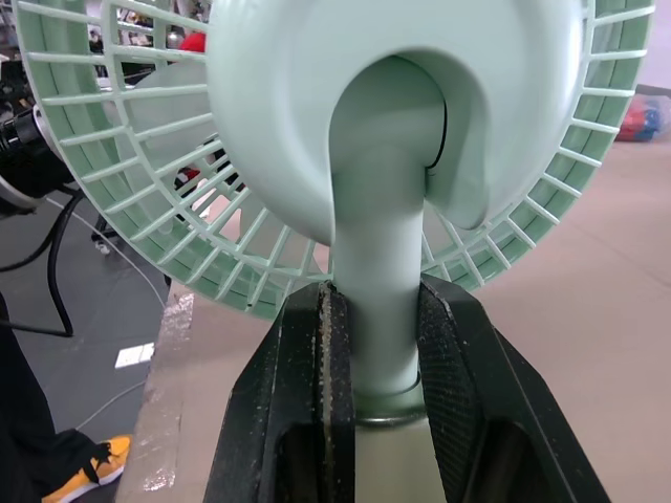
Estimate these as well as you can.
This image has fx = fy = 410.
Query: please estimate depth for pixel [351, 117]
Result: Around 6.5 cm
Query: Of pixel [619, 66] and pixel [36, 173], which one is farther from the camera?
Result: Pixel [36, 173]
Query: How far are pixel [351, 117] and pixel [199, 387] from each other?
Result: Around 24.8 cm
